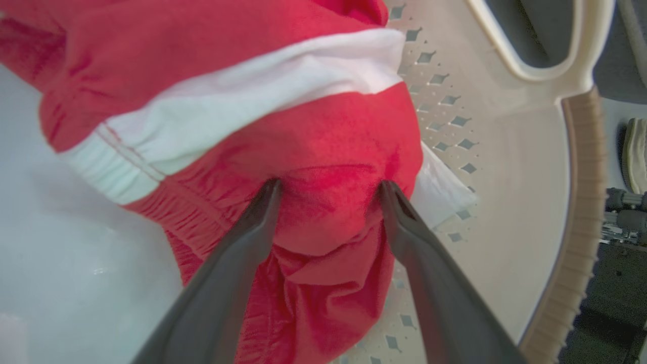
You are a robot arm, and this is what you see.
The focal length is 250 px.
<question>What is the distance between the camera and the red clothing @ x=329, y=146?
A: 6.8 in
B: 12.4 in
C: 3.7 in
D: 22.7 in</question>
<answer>C</answer>
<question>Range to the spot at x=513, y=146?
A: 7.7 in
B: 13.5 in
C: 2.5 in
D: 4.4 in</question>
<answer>D</answer>
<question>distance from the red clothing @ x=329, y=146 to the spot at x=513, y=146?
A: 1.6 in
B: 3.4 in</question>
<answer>B</answer>
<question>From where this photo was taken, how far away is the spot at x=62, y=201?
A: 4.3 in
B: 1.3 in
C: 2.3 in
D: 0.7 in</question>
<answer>A</answer>
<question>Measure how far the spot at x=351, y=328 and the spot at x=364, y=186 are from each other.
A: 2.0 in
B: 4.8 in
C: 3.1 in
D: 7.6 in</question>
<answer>C</answer>
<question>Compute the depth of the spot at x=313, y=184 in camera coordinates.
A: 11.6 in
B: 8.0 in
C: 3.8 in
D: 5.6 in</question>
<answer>C</answer>
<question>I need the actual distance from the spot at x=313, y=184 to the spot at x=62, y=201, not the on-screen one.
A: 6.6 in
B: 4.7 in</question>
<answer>B</answer>
